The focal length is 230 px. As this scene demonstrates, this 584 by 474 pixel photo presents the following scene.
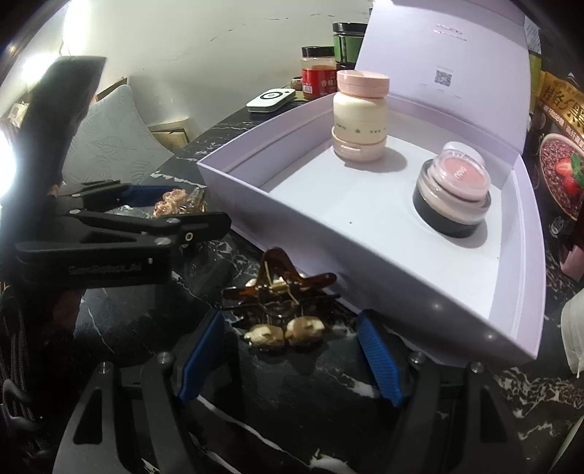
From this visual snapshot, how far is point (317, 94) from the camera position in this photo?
32.4cm

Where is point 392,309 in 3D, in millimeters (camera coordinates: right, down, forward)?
(48, 27, 95)

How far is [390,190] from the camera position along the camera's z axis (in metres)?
0.177

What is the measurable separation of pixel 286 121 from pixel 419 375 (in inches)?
8.15

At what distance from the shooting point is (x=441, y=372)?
0.065 m

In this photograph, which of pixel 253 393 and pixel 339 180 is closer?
pixel 253 393

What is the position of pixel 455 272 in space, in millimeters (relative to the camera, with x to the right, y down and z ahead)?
(116, 14, 126)

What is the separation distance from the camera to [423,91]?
16.9 centimetres

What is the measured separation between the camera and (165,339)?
0.421ft

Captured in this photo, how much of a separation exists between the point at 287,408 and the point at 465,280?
0.466 feet

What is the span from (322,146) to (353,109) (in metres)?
0.070

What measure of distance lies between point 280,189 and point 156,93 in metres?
0.929

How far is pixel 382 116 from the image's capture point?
0.536ft

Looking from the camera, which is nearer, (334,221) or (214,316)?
(214,316)

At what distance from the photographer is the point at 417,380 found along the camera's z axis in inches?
2.39

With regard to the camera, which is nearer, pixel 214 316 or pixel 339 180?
pixel 214 316

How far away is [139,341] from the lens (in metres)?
0.128
